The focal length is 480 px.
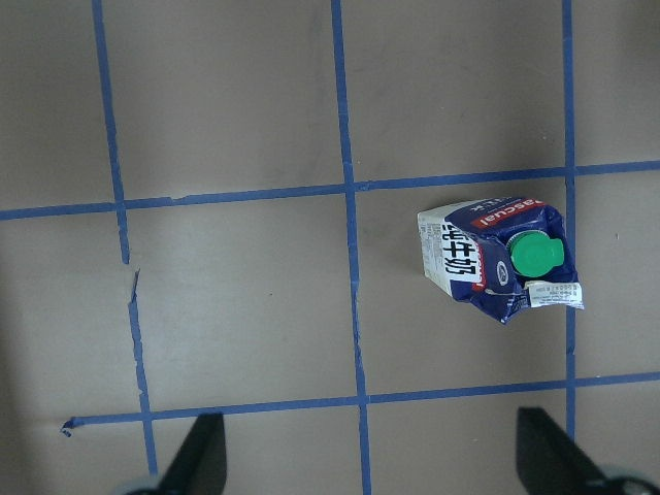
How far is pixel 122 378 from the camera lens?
1.754ft

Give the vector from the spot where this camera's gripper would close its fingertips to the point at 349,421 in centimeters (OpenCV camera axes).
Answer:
(0.7, 14.0, 38.5)

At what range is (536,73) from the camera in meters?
0.495

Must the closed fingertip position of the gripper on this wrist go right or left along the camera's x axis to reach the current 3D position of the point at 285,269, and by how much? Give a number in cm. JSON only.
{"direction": "left", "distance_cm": 6.3}

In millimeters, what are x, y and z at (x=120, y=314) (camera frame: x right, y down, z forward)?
(-232, 73, 524)

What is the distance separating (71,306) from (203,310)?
143 mm

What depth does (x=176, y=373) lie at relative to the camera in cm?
53.5

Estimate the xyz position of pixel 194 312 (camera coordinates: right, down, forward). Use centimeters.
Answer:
(-15.1, 7.2, 52.5)

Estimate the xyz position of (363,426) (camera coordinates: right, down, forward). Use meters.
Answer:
(0.036, 0.204, 0.547)

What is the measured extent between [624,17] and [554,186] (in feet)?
0.604

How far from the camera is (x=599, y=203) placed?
0.515 m

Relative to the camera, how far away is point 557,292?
0.324 metres

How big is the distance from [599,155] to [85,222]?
21.69 inches

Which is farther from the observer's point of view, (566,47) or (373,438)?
(373,438)

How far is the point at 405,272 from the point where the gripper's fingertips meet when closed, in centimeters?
37.0

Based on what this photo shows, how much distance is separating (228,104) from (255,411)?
0.337m

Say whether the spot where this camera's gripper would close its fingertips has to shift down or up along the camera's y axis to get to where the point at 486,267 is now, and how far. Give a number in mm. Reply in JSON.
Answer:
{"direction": "up", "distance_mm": 42}

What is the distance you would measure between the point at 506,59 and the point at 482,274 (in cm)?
25.4

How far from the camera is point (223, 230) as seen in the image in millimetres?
513

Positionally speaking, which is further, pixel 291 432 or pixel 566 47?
pixel 291 432

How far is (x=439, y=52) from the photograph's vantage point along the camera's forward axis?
491 mm

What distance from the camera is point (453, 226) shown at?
394 mm

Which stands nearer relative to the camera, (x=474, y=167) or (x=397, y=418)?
(x=474, y=167)

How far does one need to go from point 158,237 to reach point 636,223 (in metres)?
0.517

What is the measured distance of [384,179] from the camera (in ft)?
1.668
